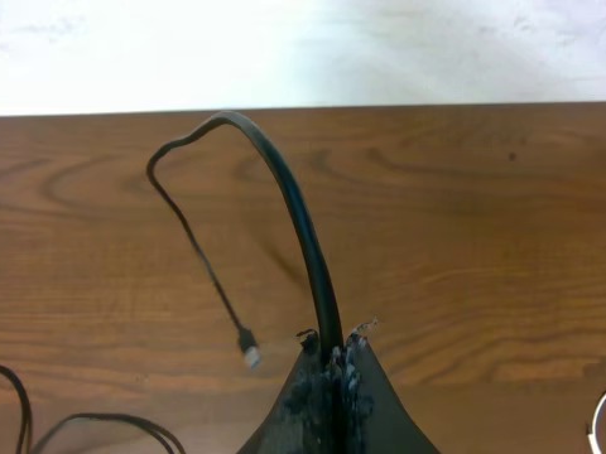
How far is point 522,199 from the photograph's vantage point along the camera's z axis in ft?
1.618

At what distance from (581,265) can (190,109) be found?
528mm

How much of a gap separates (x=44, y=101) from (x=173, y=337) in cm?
34.5

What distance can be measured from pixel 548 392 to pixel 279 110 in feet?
1.520

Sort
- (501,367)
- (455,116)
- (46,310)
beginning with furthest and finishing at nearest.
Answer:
(455,116) → (46,310) → (501,367)

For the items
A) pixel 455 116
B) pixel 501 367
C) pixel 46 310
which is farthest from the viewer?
pixel 455 116

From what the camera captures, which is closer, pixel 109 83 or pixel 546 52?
pixel 546 52

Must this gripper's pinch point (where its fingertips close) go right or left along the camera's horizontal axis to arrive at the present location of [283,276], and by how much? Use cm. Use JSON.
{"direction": "left", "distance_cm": 2.7}

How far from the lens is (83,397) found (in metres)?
0.443

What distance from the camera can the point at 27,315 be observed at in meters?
0.476

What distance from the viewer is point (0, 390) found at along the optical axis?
450 mm

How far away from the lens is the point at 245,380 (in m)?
0.441

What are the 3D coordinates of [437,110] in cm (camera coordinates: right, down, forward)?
(18.2, -15.8, 54.1)

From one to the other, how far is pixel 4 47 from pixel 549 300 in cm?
66.0

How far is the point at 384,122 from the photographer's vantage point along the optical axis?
0.538 meters

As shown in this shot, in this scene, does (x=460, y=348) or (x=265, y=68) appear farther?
(x=265, y=68)

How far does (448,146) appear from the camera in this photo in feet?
1.713

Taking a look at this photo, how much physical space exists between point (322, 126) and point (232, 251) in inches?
7.91

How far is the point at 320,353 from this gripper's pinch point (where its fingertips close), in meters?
0.008

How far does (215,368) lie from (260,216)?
0.180 meters

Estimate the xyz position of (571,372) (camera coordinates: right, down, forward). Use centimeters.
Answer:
(29.2, 15.9, 42.5)

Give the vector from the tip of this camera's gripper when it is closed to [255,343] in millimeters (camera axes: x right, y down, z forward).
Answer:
(-57, 93, 358)

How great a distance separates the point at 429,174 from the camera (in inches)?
20.09

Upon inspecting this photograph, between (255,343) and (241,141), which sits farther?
(241,141)

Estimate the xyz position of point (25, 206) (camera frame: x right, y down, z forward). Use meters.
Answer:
(-0.339, -0.026, 0.521)

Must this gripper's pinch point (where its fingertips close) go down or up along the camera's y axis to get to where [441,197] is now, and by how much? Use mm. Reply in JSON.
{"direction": "up", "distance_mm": 71}

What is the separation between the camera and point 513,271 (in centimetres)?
46.4
